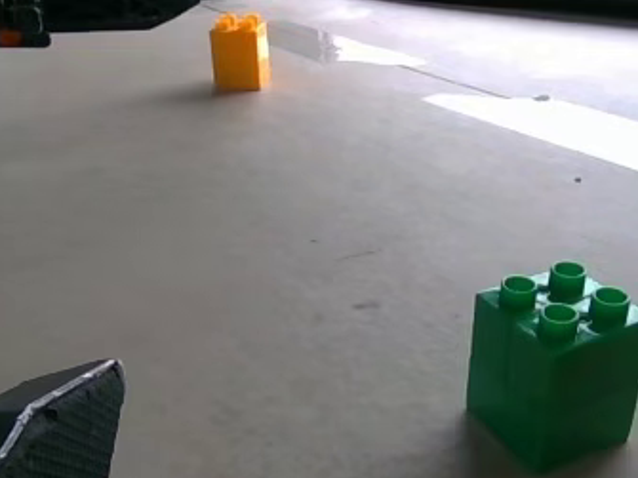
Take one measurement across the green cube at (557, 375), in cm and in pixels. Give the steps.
Real size ≈ 5.2 cm
Endpoints: (549, 469), (568, 264)
Size in pixels = sqrt((568 - 549)^2 + (469 - 264)^2) = 206 px
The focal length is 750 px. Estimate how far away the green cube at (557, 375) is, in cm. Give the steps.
Depth = focal length * real size / size in pixels = 750 * 5.2 / 206 = 18.9 cm
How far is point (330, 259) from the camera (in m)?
0.287
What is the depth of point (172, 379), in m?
0.229
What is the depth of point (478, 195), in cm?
32.9
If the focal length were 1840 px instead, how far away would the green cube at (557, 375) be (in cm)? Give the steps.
Depth = focal length * real size / size in pixels = 1840 * 5.2 / 206 = 46.4 cm
